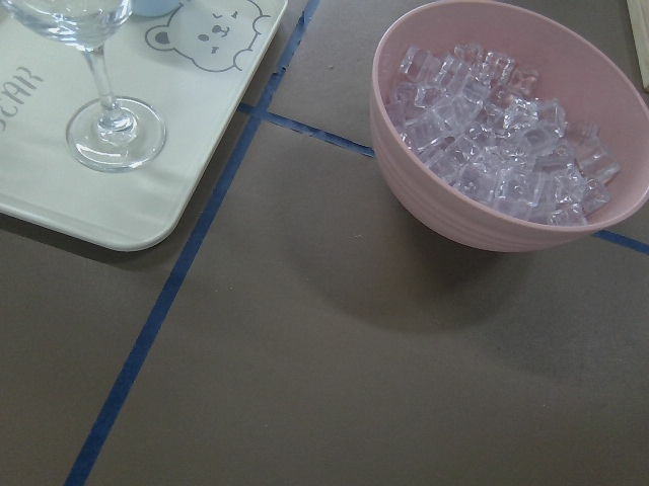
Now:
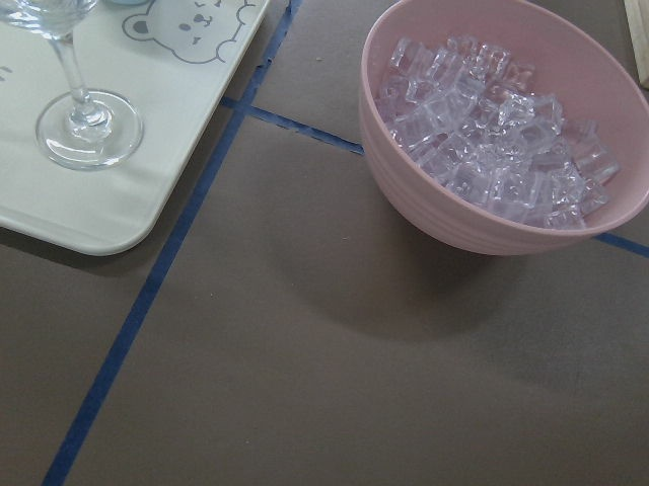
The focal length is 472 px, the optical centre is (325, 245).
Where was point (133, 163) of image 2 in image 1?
[156, 165]
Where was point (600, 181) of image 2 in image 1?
[602, 181]
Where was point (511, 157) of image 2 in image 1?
[516, 158]
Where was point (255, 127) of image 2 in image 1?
[270, 131]
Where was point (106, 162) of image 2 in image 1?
[131, 165]
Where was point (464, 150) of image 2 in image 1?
[471, 152]
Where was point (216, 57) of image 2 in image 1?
[233, 65]
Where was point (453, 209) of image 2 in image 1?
[460, 206]
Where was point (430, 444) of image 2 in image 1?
[439, 431]
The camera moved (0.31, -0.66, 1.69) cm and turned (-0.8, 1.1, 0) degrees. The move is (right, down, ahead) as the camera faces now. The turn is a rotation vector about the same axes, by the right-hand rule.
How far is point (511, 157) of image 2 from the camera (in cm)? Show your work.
Match in image 1: (516, 158)
Lens distortion: small
With the camera's turn undone = (516, 158) rotated by (0.8, -1.1, 0) degrees = (506, 152)
Disparity in x = 506 − 511 = -5 px, too small to triangulate
Depth ≈ 32.0 cm
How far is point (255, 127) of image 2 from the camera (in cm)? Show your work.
Match in image 1: (270, 131)
Lens distortion: small
With the camera's turn undone = (270, 131) rotated by (0.8, -1.1, 0) degrees = (261, 124)
Disparity in x = 261 − 255 = 6 px, too small to triangulate
Depth ≈ 36.5 cm
